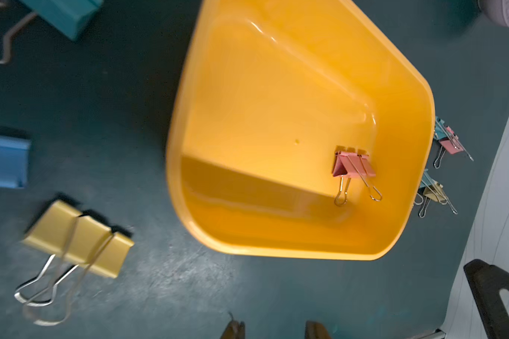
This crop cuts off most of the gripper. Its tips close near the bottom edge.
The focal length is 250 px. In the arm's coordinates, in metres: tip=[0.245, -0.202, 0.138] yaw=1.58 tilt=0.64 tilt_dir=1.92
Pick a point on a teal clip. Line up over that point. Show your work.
Teal clip: pixel (54, 2)
Spot straight below the gripper: (184, 226)
Offset right in the picture ≈ -0.054 m
Offset up in the picture ≈ 0.127 m
Picture right, in the arm's axes = (cos(yaw), sin(yaw)) = (cos(1.58), sin(1.58)) = (-0.009, 1.000)
Picture up, in the arm's axes = (-sin(yaw), cos(yaw)) = (-1.000, -0.009)
Move = offset right × picture right + offset up × picture up = -0.054 × (-0.009, 1.000) + 0.127 × (-1.000, -0.009) = (-0.127, -0.055) m
Goal = tip + move = (0.245, -0.202) + (-0.127, -0.055) = (0.118, -0.257) m
Length of the move = √((-0.127)² + (-0.055)²) = 0.138 m
Lined up already (within 0.02 m)? 0.138 ≥ 0.02, so no
